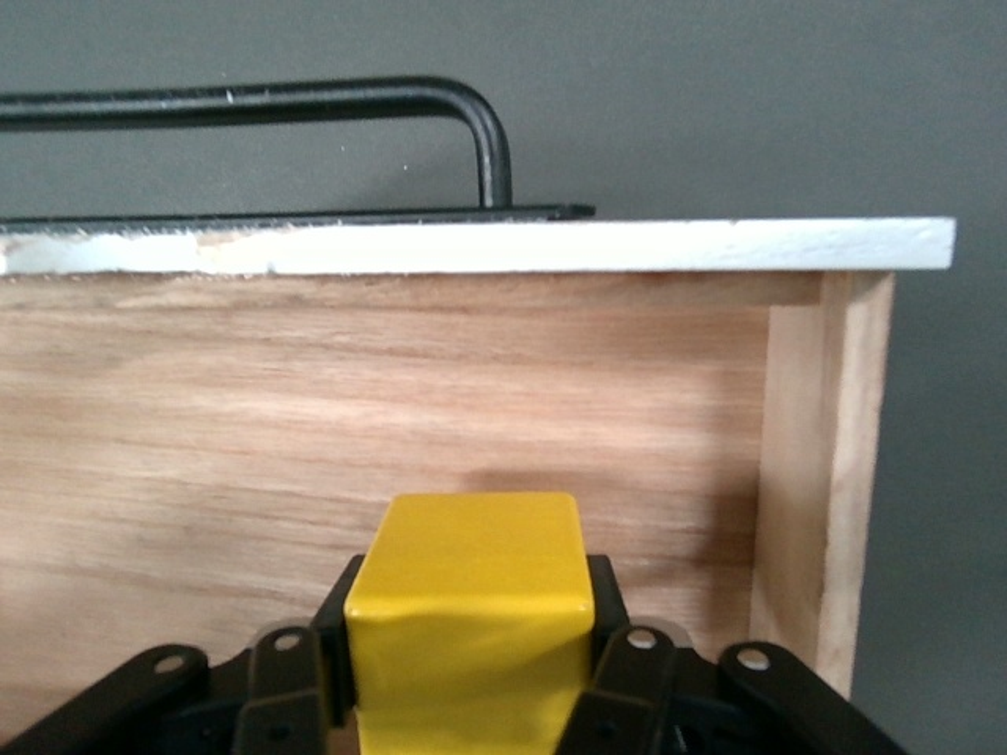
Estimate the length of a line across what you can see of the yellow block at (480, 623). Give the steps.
Real span: about 4.7 cm
Edges: (348, 623), (592, 623)
Apparent span = 592 - 348 = 244 px
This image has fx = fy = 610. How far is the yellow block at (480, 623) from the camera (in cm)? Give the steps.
Distance from the camera = focal length * real span / apparent span = 610 * 4.7 / 244 = 11.8 cm
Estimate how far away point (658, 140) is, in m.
0.273
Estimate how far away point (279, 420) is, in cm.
20.2
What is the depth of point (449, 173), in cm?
28.7
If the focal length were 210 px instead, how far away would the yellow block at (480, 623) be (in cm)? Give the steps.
Distance from the camera = focal length * real span / apparent span = 210 * 4.7 / 244 = 4.0 cm
